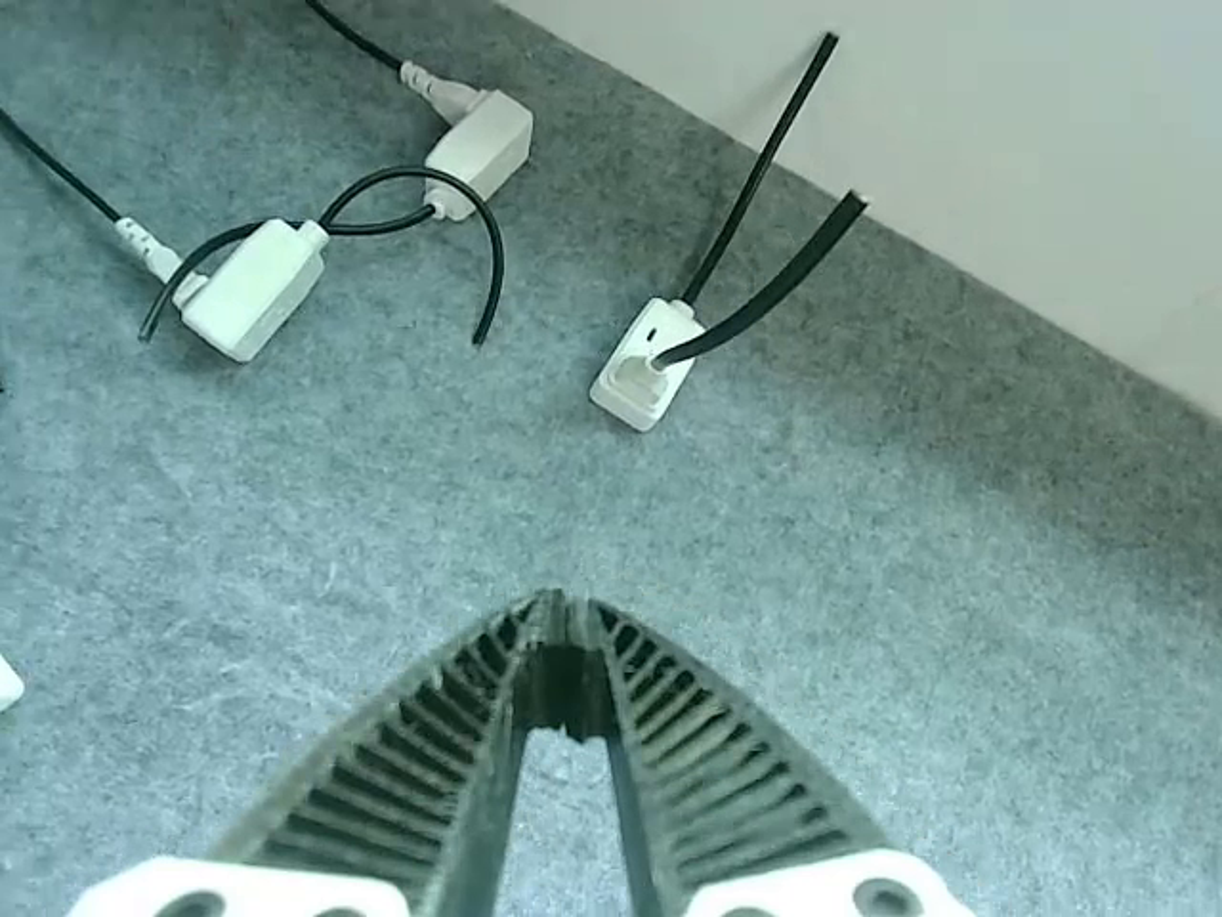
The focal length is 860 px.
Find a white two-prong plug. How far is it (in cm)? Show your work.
Pixel: (634, 386)
Endpoints: (620, 340), (683, 381)
Apparent span = √((683 - 620)² + (381 - 340)²) = 75 px
Real span ≈ 3.1 cm
Distance from the camera = focal length × real span / apparent span = 860 × 3.1 / 75 = 35.5 cm
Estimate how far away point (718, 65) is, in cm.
37.2
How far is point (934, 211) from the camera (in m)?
0.398
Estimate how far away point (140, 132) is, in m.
0.352
